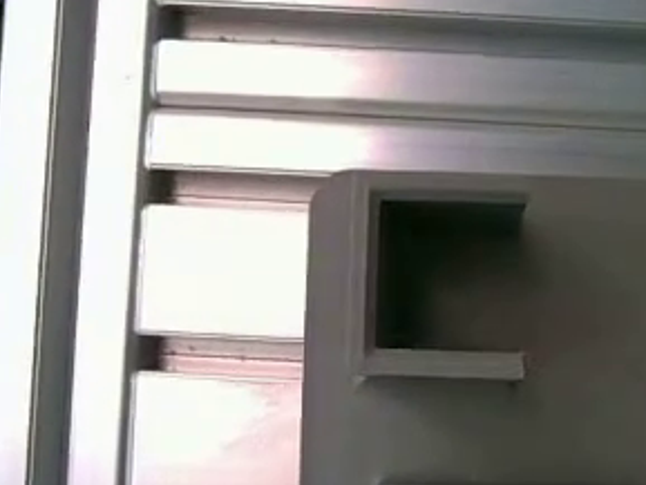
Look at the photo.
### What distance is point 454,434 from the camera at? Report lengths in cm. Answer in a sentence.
In camera coordinates, point 454,434 has a depth of 19.7 centimeters.

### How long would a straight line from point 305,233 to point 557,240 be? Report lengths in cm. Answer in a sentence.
Point 305,233 and point 557,240 sit about 6.0 centimeters from each other.

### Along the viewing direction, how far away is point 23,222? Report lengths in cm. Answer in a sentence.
In this image, the depth of point 23,222 is roughly 22.6 centimeters.

